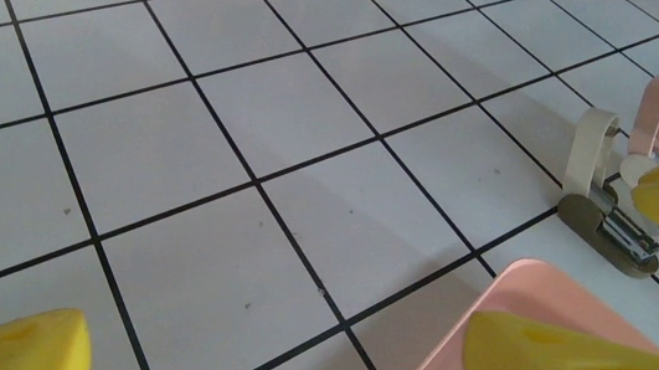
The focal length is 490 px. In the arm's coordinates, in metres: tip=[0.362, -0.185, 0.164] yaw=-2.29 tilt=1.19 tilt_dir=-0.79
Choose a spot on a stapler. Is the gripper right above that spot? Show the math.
Stapler: at (606, 204)
Spot straight below the gripper: below the image
Gap right in the image ≈ 0.232 m
Gap up in the image ≈ 0.142 m
Image right, in the arm's axes = (cos(yaw), sin(yaw)) = (cos(-2.29), sin(-2.29)) = (-0.659, -0.752)
Image up, in the arm's axes = (-sin(yaw), cos(yaw)) = (0.752, -0.659)
Move = gap right * image right + gap up * image up = 0.232 * (-0.659, -0.752) + 0.142 * (0.752, -0.659) = (-0.046, -0.268) m
Target = tip + move = (0.362, -0.185) + (-0.046, -0.268) = (0.316, -0.453) m
Distance to move = sqrt((-0.046)^2 + (-0.268)^2) = 0.272 m
Lined up (within 0.02 m)? 0.272 >= 0.02, so no
